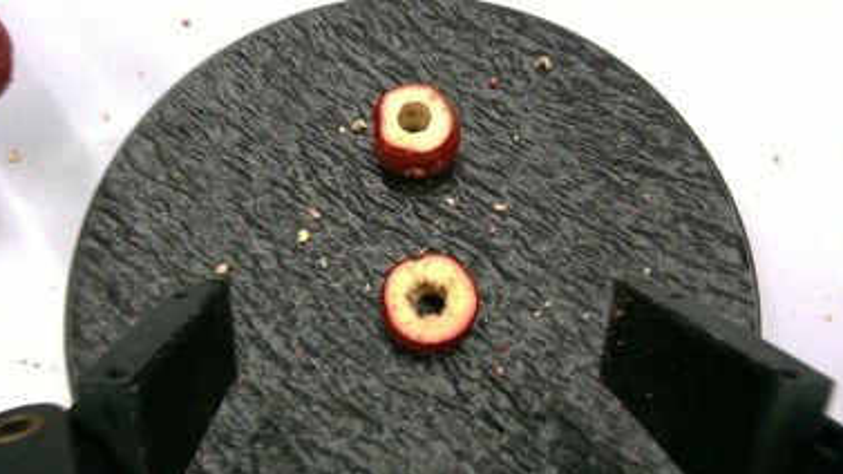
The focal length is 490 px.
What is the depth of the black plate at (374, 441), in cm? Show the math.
Physical size ≈ 20.7 cm
Opposite edges: (74, 267), (750, 267)
Size in the image = 750 - 74 = 676 px
Depth = focal length * physical size / size in the image = 490 * 20.7 / 676 = 15.0 cm
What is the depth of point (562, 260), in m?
0.157
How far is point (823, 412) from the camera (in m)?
0.061
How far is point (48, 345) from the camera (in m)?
0.173
